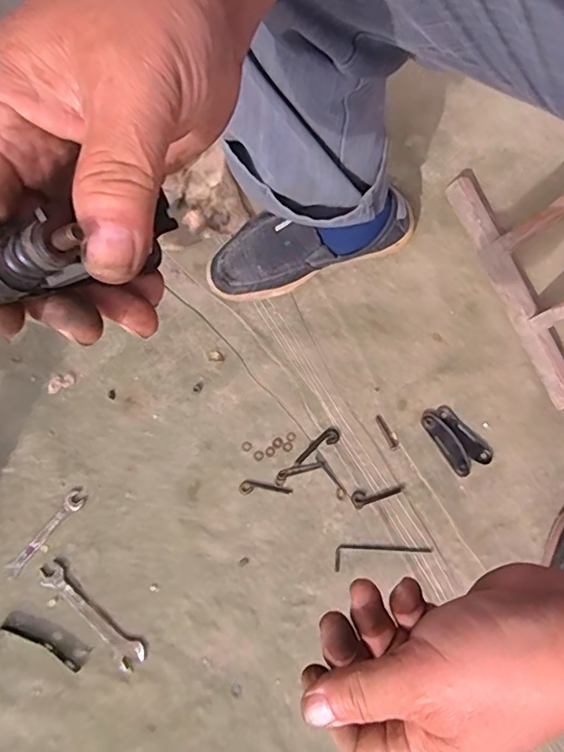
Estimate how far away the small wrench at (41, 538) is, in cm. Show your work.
Opposite edges: (85, 489), (7, 572)
Physical size parallel to the image plane ~ 13.2 cm
Size in pixels = sqrt((85 - 7)**2 + (572 - 489)**2) = 114 px
Focal length ~ 540 px
Distance from the camera = focal length * physical size / size in pixels = 540 * 13.2 / 114 = 62.5 cm
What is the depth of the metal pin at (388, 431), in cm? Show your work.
Opposite edges: (378, 415), (396, 448)
Physical size parallel to the image plane ~ 4.7 cm
Size in pixels = sqrt((396 - 378)**2 + (448 - 415)**2) = 38 px
Distance from the camera = focal length * physical size / size in pixels = 540 * 4.7 / 38 = 66.8 cm
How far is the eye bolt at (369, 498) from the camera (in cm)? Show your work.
Opposite edges: (353, 505), (404, 484)
Physical size parallel to the image plane ~ 6.7 cm
Size in pixels = sqrt((404 - 353)**2 + (505 - 484)**2) = 55 px
Distance from the camera = focal length * physical size / size in pixels = 540 * 6.7 / 55 = 65.8 cm
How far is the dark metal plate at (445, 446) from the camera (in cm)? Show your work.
Opposite edges: (425, 410), (469, 474)
Physical size parallel to the image plane ~ 9.5 cm
Size in pixels = sqrt((469 - 425)**2 + (474 - 410)**2) = 78 px
Distance from the camera = focal length * physical size / size in pixels = 540 * 9.5 / 78 = 65.8 cm
